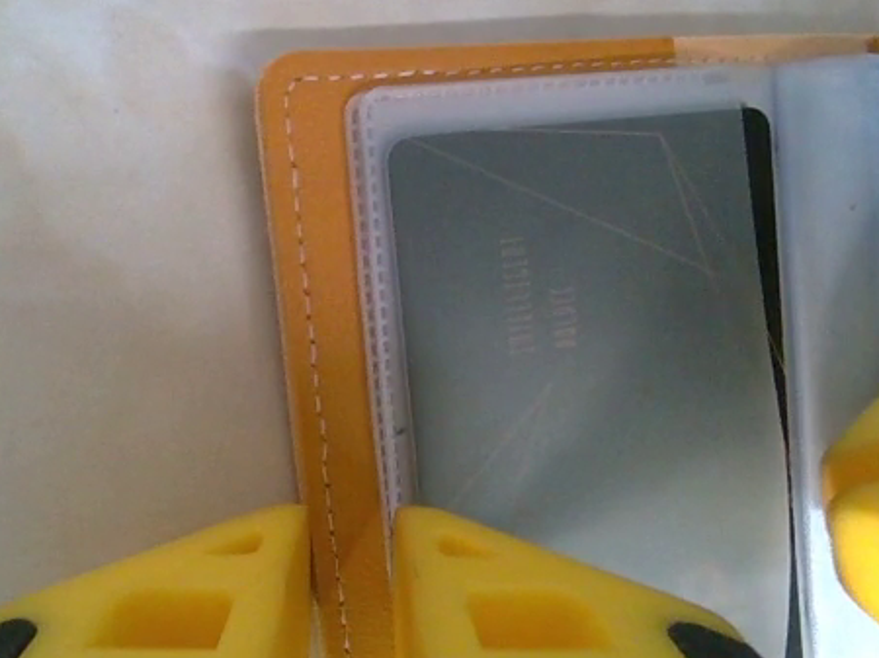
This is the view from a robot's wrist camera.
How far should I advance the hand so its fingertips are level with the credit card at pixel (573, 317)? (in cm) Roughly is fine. 2 cm
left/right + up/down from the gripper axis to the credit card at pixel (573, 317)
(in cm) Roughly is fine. right 3 cm, then up 2 cm
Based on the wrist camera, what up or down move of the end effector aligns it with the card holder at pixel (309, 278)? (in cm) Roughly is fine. up 3 cm
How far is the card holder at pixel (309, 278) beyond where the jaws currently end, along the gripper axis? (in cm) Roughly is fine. 1 cm
